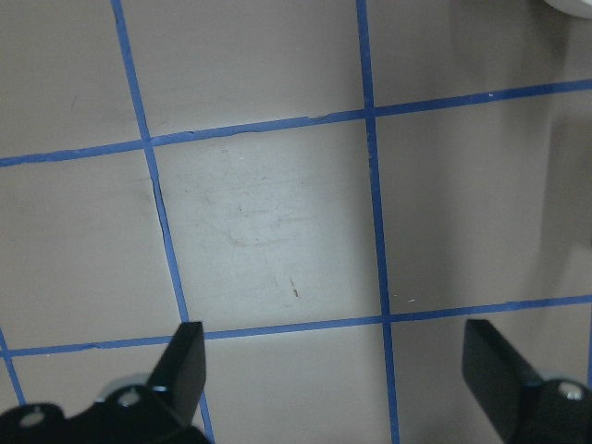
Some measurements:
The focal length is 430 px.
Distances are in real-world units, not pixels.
point (348, 85) to point (473, 26) dist: 5.2 inches
nearer item, point (473, 26) vs point (307, 386): point (473, 26)
point (307, 386) to point (536, 42) straight line: 18.0 inches
point (277, 18) camera depth: 16.8 inches
deeper of point (511, 301) and point (536, 42): point (511, 301)
point (397, 228) distance from lens: 18.9 inches
Euclidean distance point (397, 228) to point (277, 18): 9.9 inches
point (348, 85) camera distance: 17.4 inches
